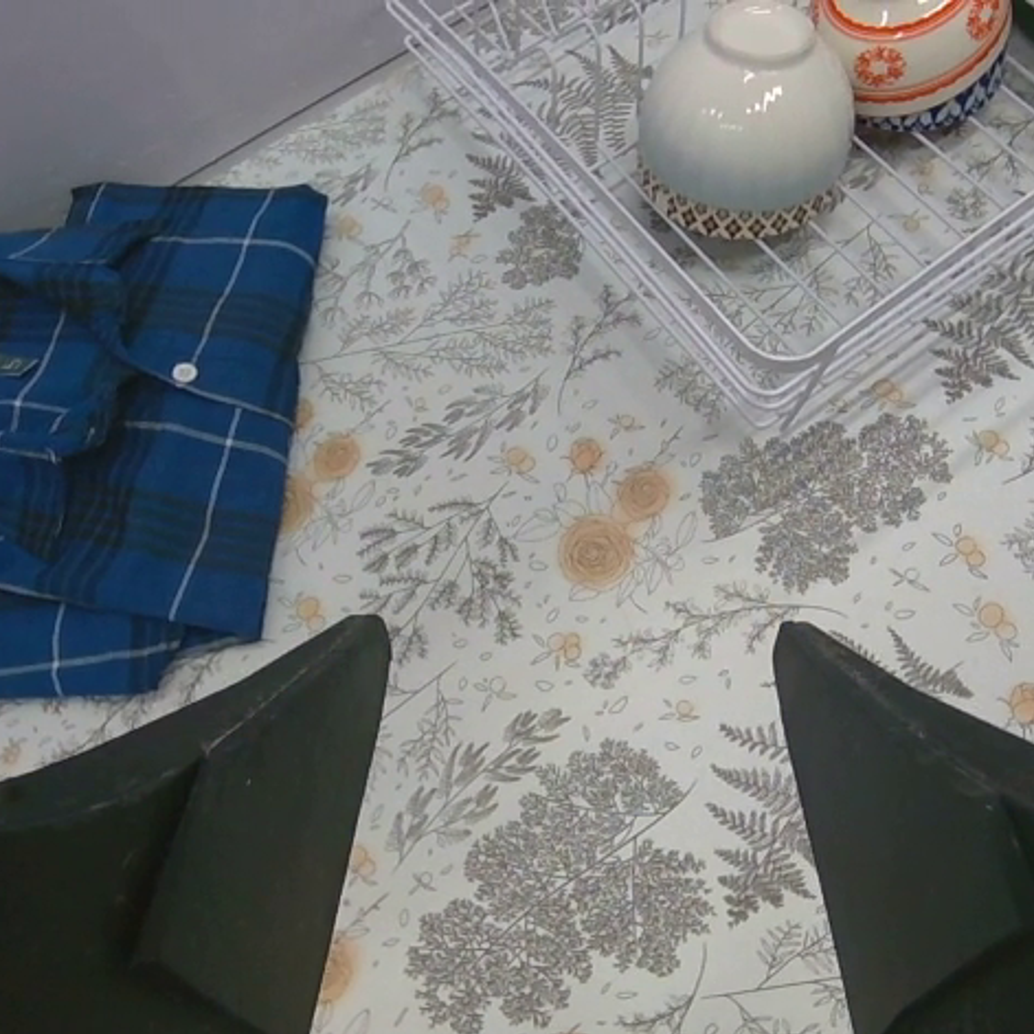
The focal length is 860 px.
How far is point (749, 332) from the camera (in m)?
0.485
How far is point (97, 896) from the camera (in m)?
0.063
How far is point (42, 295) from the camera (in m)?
0.502
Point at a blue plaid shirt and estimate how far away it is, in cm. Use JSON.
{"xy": [99, 367], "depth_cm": 48.5}
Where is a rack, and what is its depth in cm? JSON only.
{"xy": [782, 319], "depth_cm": 48.5}
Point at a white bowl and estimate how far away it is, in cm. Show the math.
Pixel: (747, 104)
Edges: (639, 118), (852, 118)
Size in the image = 852 - 639 = 213 px
Real size ≈ 11.0 cm
Distance = focal length * real size / size in the image = 860 * 11.0 / 213 = 44.4 cm
